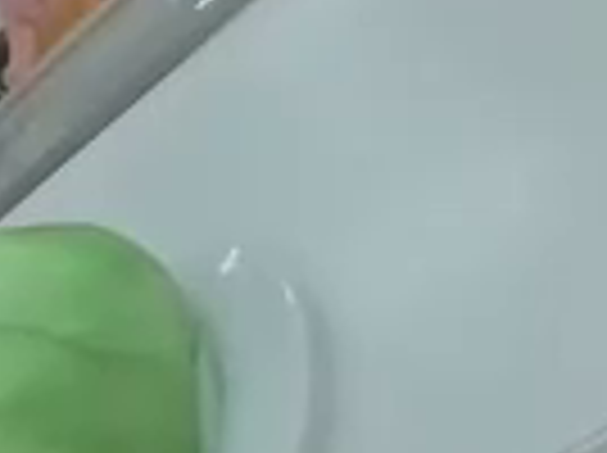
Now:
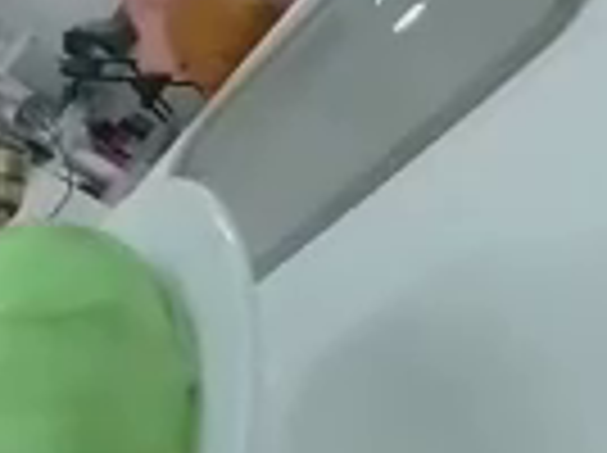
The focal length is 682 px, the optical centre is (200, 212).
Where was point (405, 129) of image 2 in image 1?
[124, 84]
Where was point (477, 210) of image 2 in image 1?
[149, 140]
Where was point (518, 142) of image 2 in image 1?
[193, 86]
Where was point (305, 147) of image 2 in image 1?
[60, 111]
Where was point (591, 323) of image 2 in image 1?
[187, 209]
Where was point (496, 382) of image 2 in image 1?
hidden
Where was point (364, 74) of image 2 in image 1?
[120, 50]
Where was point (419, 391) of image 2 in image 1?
hidden
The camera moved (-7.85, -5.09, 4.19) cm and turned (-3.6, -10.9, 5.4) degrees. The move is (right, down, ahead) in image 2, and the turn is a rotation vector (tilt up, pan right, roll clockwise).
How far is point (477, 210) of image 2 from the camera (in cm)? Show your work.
Same point in image 1: (149, 140)
Lens distortion: too large to triangulate
Depth by eye ≈ 25.8 cm
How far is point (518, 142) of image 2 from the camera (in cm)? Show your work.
Same point in image 1: (193, 86)
Lens distortion: too large to triangulate
Depth by eye ≈ 25.8 cm
